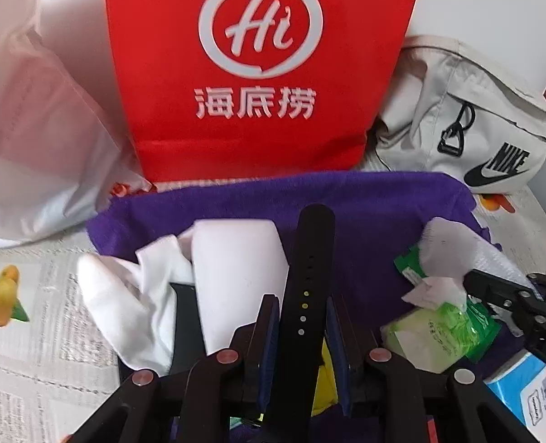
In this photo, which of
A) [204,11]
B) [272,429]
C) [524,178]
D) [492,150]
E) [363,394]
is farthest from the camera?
[524,178]

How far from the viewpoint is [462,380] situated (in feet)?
0.180

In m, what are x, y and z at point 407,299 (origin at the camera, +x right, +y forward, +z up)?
(0.099, 0.184, -0.058)

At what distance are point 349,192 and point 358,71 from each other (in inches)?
4.48

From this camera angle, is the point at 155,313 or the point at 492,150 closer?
the point at 155,313

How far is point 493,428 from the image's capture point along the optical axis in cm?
3.8

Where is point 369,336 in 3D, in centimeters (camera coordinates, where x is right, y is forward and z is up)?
(3.3, 8.6, -4.0)

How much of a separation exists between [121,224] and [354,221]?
0.205 metres

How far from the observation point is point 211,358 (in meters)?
0.078

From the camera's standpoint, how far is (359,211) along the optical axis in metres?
0.263

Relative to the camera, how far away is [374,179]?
254 millimetres

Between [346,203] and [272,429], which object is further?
[346,203]

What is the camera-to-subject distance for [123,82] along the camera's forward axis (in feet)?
0.584

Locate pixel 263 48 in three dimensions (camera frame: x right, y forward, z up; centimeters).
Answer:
(-1.0, 17.1, 12.4)

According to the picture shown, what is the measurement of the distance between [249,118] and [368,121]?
4.23 inches

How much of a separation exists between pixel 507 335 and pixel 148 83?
38.4 centimetres

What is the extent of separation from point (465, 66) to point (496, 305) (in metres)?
0.230

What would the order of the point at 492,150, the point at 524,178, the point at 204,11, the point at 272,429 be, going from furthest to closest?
the point at 524,178 → the point at 492,150 → the point at 204,11 → the point at 272,429

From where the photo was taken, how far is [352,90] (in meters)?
0.206

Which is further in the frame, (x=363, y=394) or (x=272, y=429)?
(x=272, y=429)

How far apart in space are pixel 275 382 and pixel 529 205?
0.511 metres

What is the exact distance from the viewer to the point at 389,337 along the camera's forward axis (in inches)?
6.55

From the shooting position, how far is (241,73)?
0.186 metres
